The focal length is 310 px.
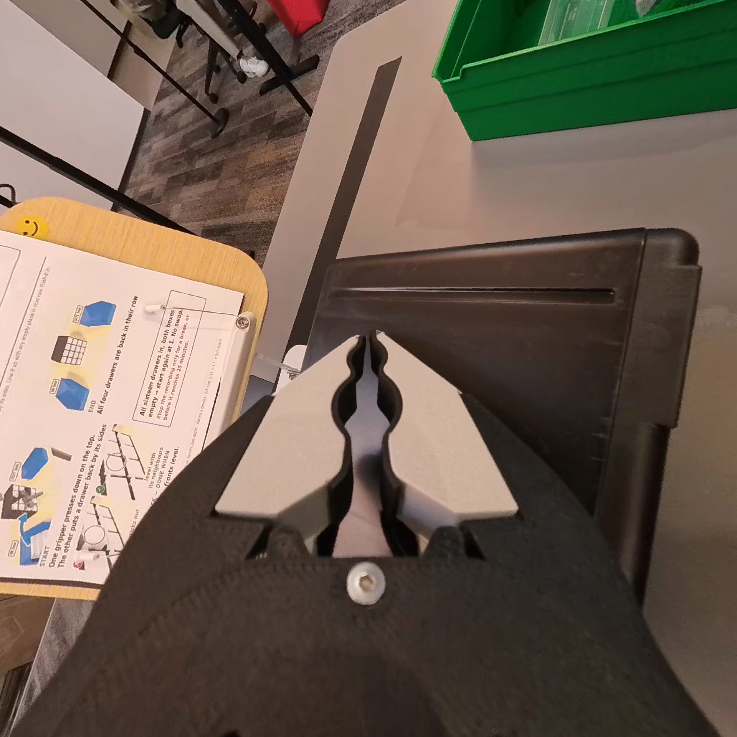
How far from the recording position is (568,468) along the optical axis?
103mm

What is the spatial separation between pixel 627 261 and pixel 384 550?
143mm

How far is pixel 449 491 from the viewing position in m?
0.067

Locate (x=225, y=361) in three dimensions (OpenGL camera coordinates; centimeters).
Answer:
(-13.5, 0.7, -29.1)

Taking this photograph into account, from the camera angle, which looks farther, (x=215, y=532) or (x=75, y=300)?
(x=75, y=300)

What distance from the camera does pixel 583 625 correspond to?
4.5 centimetres

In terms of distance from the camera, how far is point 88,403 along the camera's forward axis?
0.904 ft

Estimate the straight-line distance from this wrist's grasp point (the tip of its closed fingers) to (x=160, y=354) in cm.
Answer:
23.9

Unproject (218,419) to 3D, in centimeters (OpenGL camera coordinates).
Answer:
(-13.6, -4.6, -28.1)

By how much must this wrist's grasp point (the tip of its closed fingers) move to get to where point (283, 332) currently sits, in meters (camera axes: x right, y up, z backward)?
(-0.144, 0.045, -0.375)

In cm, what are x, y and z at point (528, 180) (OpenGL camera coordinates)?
(18.2, 21.3, -35.1)

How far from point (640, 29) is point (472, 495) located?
37.1cm

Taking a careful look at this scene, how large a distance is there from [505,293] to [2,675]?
4.207 metres

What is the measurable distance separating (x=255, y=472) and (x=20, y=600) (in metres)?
3.575

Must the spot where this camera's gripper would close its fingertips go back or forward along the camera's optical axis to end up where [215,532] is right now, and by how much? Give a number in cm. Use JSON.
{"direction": "back", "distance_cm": 9.2}

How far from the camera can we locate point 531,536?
0.059m

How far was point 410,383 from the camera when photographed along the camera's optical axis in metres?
0.100

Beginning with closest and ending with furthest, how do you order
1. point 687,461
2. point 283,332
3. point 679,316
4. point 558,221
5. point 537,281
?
point 679,316 → point 537,281 → point 687,461 → point 558,221 → point 283,332

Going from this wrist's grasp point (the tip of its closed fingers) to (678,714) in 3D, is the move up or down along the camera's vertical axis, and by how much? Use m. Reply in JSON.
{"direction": "down", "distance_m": 0.060}

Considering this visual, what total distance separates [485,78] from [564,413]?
14.49 inches

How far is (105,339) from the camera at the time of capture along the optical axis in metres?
0.282

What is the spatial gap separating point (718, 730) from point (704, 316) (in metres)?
0.288

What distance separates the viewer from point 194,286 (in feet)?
0.985

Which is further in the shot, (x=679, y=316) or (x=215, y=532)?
(x=679, y=316)

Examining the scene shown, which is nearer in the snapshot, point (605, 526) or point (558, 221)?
point (605, 526)

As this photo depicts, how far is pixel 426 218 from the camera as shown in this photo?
0.416m

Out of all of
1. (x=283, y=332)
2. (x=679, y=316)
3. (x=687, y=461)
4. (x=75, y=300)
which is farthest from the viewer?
(x=283, y=332)
